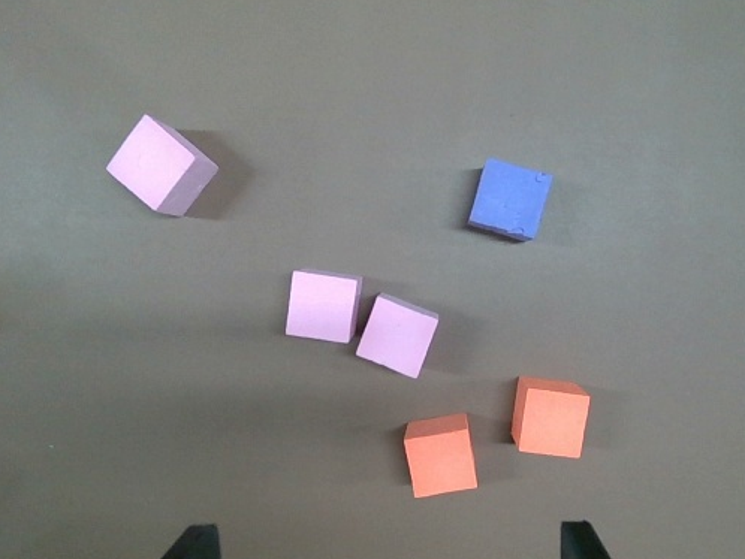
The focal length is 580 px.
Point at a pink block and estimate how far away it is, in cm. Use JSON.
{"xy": [159, 165], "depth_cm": 52.2}
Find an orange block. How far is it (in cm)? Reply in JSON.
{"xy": [437, 444], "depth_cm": 54.7}
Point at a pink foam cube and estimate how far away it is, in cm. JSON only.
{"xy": [325, 299], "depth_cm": 53.0}
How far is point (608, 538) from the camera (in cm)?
61.6
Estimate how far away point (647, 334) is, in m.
0.591
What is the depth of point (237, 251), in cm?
58.9
